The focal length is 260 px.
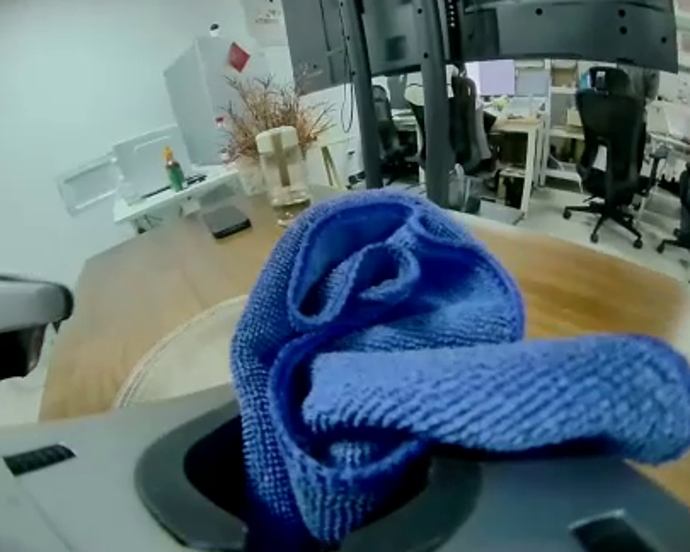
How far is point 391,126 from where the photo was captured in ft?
7.394

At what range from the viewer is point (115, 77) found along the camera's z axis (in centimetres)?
102.3

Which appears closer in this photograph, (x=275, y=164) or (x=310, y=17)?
(x=275, y=164)

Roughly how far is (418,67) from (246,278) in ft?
2.046

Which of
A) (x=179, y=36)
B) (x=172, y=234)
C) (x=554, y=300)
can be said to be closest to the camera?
(x=554, y=300)

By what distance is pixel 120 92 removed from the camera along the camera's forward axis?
3.595ft

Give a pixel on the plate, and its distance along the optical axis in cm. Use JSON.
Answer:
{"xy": [179, 353], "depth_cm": 21.0}

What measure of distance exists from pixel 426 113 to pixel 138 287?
2.075 feet

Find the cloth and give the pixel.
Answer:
(409, 327)

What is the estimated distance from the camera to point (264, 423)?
66mm

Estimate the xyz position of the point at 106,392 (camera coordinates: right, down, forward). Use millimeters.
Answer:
(-224, 120, 180)

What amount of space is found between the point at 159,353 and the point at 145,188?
1.004 m

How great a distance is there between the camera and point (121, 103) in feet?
3.726

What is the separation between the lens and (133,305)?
294 mm

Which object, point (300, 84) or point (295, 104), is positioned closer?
point (295, 104)

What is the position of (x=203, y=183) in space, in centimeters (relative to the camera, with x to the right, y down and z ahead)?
(-54.8, -35.7, 87.2)

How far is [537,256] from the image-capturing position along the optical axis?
0.894 feet

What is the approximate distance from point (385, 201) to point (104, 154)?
6.992 ft

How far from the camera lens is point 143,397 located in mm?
171
